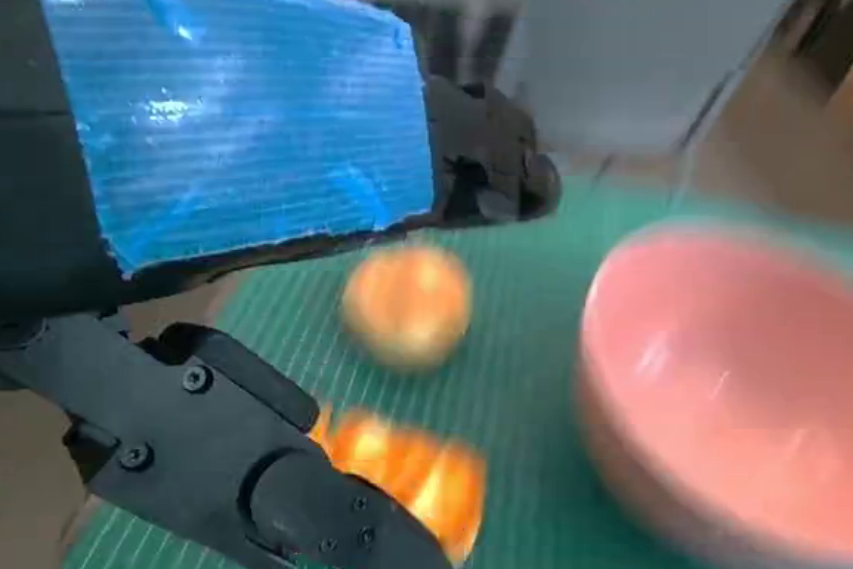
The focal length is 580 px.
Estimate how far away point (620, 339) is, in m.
0.335
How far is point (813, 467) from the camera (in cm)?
30.7
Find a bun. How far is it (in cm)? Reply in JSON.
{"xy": [405, 303], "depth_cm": 33.1}
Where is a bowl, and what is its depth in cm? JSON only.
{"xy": [750, 408], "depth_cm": 34.7}
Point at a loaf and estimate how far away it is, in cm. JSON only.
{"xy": [411, 473], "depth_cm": 26.2}
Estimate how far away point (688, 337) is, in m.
0.359
